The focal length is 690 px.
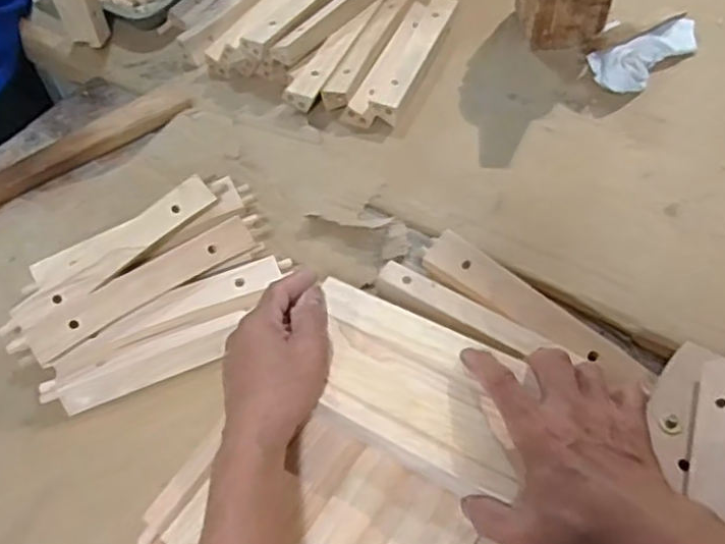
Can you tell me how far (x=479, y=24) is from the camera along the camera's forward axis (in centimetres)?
100.5

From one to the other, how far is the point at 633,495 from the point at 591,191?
1.609 ft

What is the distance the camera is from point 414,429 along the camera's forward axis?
512 millimetres

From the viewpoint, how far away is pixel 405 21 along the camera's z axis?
3.270ft

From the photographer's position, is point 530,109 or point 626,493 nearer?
point 626,493

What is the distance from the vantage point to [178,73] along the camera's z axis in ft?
3.31

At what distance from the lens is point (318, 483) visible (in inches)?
20.92

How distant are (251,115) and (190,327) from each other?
0.34m

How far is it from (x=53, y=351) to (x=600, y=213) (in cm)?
62.2

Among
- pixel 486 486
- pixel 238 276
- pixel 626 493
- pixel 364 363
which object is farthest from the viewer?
pixel 238 276

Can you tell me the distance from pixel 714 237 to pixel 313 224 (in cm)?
45.3

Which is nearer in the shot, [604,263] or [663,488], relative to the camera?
[663,488]

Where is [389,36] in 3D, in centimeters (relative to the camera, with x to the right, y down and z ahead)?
(3.8, -33.9, 97.6)

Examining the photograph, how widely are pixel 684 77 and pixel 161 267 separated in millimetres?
737

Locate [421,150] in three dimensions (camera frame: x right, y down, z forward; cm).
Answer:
(7.4, -15.7, 88.1)

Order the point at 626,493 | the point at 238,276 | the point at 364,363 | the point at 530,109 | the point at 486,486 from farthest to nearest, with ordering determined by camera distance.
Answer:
the point at 530,109
the point at 238,276
the point at 364,363
the point at 486,486
the point at 626,493

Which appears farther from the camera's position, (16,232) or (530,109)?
(530,109)

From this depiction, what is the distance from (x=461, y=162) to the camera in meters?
0.86

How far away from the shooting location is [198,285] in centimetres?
73.6

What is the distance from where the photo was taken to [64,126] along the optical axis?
0.96m

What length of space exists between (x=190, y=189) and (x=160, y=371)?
0.21 metres

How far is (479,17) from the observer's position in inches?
39.94

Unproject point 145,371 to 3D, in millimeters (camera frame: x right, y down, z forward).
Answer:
(-222, 100, 692)
